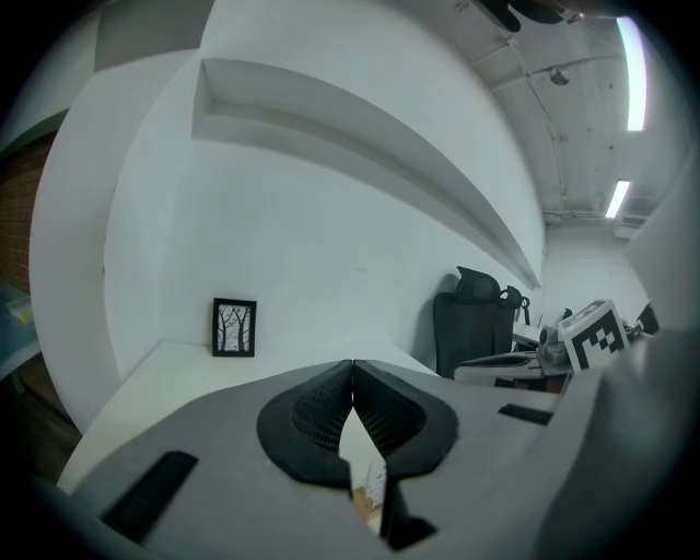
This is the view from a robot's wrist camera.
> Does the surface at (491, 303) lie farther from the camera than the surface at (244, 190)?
Yep.
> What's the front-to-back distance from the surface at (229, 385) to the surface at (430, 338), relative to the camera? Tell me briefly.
Depth difference is 50.7 cm.
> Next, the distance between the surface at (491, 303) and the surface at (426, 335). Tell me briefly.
That's roughly 44.3 cm.
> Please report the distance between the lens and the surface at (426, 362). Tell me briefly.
Somewhere near 78.8 cm.
